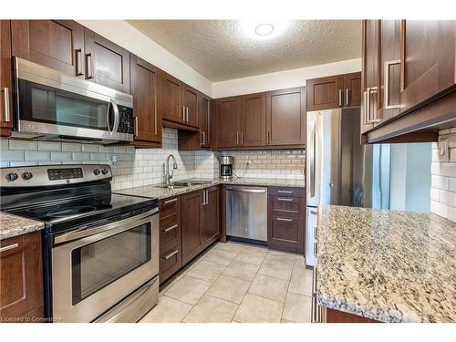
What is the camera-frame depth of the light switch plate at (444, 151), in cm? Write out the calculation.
Edge pixels: (443, 138), (444, 161)
Actual size across the line of sight ≈ 12.2 cm
Size in the image = √((444 − 443)² + (161 − 138)²) = 23 px
Focal length ≈ 220 px
Depth = focal length × actual size ÷ size in the image = 220 × 12.2 ÷ 23 = 116.7 cm
